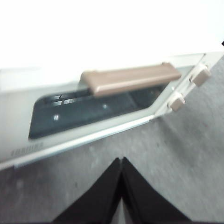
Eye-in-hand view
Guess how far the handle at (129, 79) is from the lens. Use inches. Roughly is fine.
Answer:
Approximately 9 in.
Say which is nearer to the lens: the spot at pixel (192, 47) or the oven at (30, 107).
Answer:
The oven at (30, 107).
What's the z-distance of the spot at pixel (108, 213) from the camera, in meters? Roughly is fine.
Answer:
Approximately 0.08 m.
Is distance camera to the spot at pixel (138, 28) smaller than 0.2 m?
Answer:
No.
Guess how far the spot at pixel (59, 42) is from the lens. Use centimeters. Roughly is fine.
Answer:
Approximately 20 cm.
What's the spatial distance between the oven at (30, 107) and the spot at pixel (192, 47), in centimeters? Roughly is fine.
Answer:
Approximately 24 cm.
